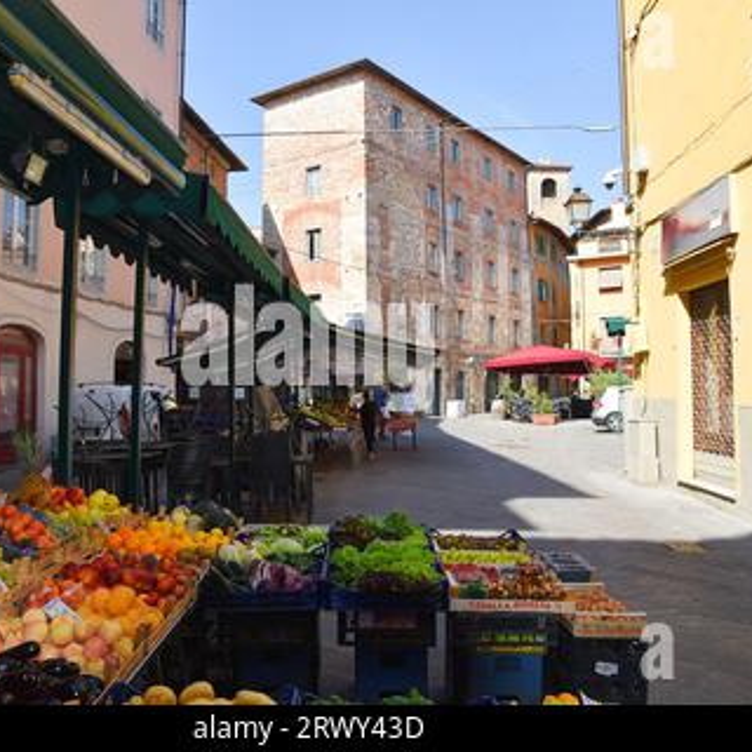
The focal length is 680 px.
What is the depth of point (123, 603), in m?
3.374
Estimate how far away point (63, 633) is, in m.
2.979
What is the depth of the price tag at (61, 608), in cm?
311.7
